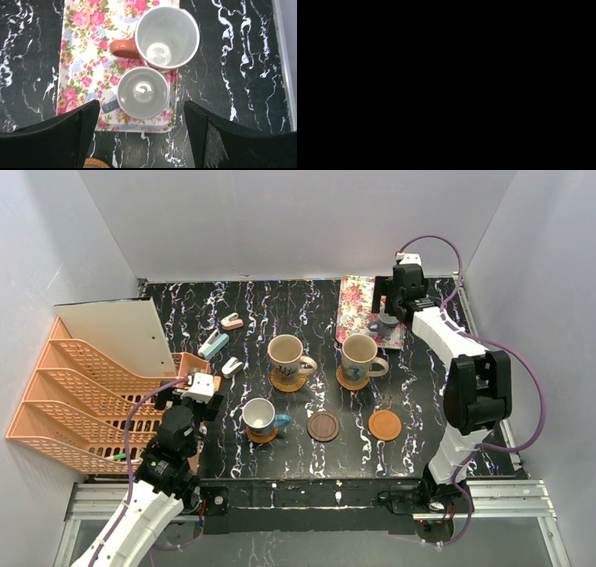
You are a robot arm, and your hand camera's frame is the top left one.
the red-handled cup seen at 167,37 offset from gripper (L/R): 0.042m right.
fingertip plane to the red-handled cup seen at 167,37: 0.145m.
